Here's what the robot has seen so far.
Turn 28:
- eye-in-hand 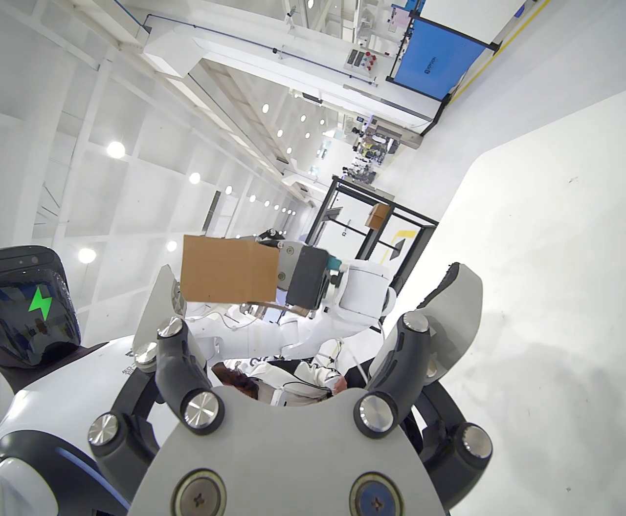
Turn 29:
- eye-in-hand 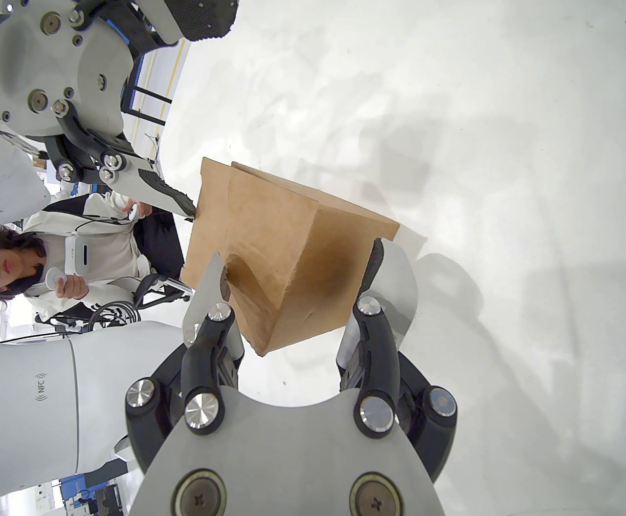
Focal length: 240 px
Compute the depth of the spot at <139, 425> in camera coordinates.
0.06m.
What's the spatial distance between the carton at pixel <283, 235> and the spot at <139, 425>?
Roughly 0.07m.
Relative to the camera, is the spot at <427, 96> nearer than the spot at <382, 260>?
No
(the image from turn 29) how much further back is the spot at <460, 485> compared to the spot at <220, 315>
Just about 0.03m.
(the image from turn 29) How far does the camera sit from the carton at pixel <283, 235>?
Somewhere near 0.10m.
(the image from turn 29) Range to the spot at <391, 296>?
The depth is 0.08m.
